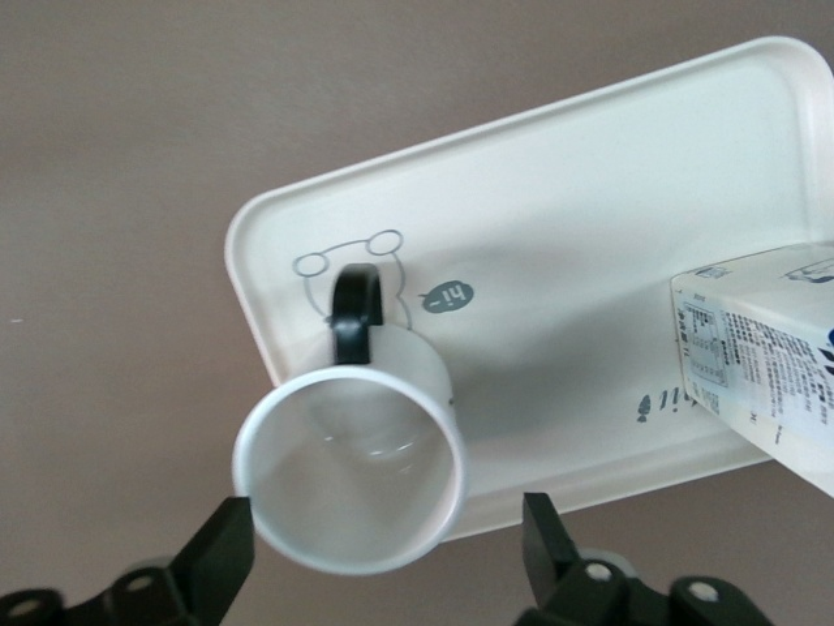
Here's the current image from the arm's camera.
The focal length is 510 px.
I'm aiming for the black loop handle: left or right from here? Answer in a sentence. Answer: Horizontally, the black loop handle is offset from the gripper to the left.
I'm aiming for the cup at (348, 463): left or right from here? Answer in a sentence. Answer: Horizontally, the cup is offset from the gripper to the left.
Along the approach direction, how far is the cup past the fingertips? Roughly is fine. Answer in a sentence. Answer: Counting only the direction the gripper points, the cup is ahead of the jaw tips by 12 cm.
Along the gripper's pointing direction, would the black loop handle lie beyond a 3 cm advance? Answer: Yep.
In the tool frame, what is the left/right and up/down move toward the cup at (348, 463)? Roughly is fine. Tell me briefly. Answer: Go 3 cm left and 3 cm down.
